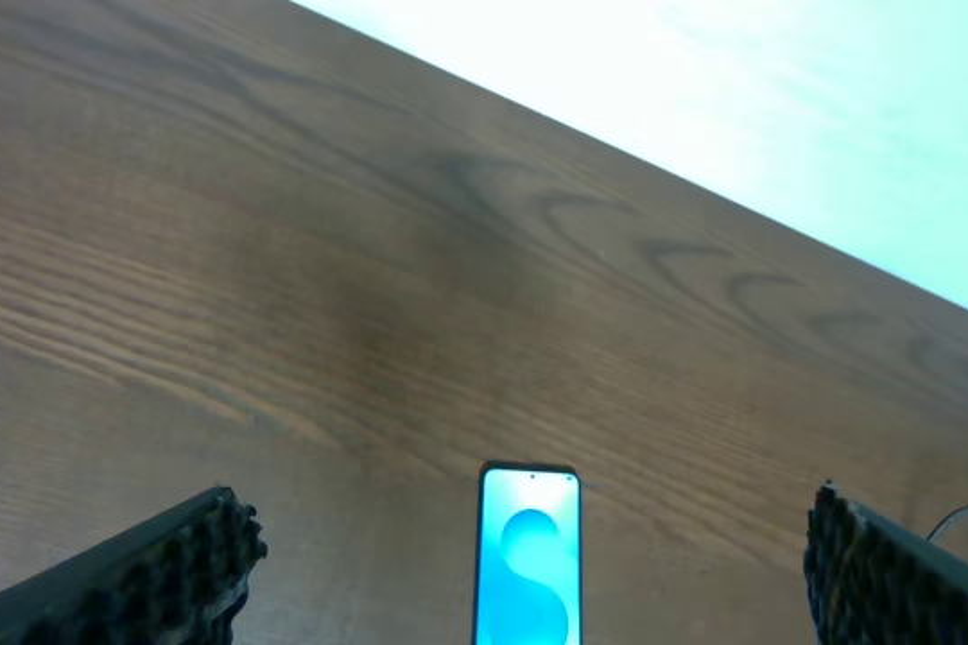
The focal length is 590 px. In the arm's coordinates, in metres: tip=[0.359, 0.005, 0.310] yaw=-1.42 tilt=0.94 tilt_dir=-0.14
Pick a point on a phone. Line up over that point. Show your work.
Phone: pixel (526, 608)
Going straight down, the gripper lands at: (350, 569)
Gap right in the image: about 0.114 m
Gap up in the image: about -0.021 m
Image right, in the arm's axes = (cos(yaw), sin(yaw)) = (cos(-1.42), sin(-1.42)) = (0.150, -0.989)
Image up, in the arm's axes = (-sin(yaw), cos(yaw)) = (0.989, 0.150)
Move = gap right * image right + gap up * image up = 0.114 * (0.150, -0.989) + (-0.021) * (0.989, 0.150) = (-0.004, -0.116) m
New position = tip + move = (0.359, 0.005) + (-0.004, -0.116) = (0.355, -0.111) m
Length of the move = sqrt((-0.004)^2 + (-0.116)^2) = 0.116 m
Lined up before moving (within 0.02 m)? 0.116 >= 0.02, so no
